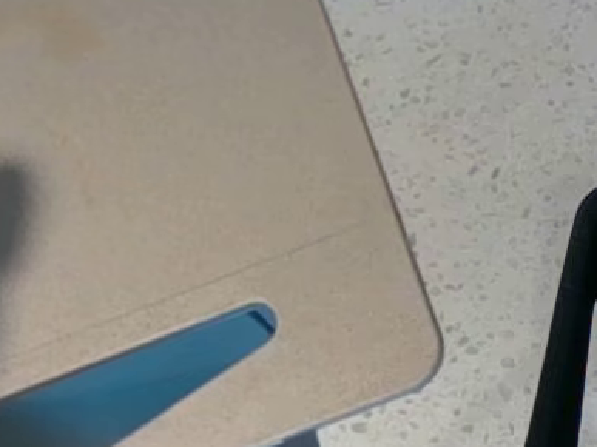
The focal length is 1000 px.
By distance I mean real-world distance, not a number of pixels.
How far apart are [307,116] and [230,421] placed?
114mm

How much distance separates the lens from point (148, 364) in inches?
14.10

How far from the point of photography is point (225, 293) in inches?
14.03

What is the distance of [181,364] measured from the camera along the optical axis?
356 millimetres

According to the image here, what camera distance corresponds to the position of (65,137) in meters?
0.399

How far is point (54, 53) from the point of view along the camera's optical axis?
0.416 meters

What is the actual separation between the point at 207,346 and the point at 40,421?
0.196 feet

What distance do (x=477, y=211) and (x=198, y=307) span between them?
10.0 centimetres

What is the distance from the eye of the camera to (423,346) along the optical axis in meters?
0.330

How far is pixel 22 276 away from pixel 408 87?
0.491ft

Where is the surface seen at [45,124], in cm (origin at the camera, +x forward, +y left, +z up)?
(40.3, 8.9, 3.6)

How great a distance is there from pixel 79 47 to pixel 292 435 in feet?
0.582

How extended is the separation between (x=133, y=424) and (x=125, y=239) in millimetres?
64

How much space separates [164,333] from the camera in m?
0.355

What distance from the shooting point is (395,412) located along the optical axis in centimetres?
32.7

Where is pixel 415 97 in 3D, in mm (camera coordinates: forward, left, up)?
(373, -44, 46)

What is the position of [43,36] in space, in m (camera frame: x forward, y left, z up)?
(0.421, 0.093, 0.071)

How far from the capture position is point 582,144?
347mm
